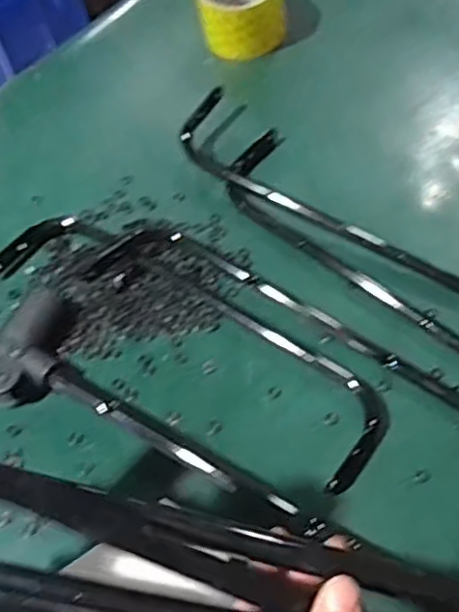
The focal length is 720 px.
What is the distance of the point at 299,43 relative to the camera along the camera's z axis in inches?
30.35

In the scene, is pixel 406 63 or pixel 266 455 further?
pixel 406 63

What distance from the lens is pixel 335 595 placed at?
311 millimetres

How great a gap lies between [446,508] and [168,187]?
379 mm

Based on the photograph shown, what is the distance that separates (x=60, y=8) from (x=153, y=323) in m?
1.160

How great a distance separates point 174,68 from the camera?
29.89 inches

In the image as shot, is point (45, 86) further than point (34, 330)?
Yes

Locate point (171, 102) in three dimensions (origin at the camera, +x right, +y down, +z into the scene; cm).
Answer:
(-5.4, -19.8, 73.3)

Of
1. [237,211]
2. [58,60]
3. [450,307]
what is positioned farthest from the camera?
[58,60]

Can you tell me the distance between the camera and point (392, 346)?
1.821ft

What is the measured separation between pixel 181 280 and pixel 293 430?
0.170 m

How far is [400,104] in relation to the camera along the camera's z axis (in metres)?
0.737

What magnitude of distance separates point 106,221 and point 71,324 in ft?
0.356

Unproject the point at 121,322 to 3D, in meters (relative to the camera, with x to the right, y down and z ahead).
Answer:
(-0.087, 0.014, 0.616)

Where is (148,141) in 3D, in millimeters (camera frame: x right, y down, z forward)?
(-74, -156, 716)

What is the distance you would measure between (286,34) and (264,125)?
0.110 m

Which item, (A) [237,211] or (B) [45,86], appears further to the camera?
(B) [45,86]

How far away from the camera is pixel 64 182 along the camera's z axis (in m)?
0.711

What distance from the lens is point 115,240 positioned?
66.3 cm

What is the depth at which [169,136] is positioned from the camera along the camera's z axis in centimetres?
71.5

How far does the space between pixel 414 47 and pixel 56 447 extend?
1.734ft

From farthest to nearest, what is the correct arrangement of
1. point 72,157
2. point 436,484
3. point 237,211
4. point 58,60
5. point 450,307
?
point 58,60, point 72,157, point 237,211, point 450,307, point 436,484

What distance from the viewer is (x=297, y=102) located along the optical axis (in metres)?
0.744
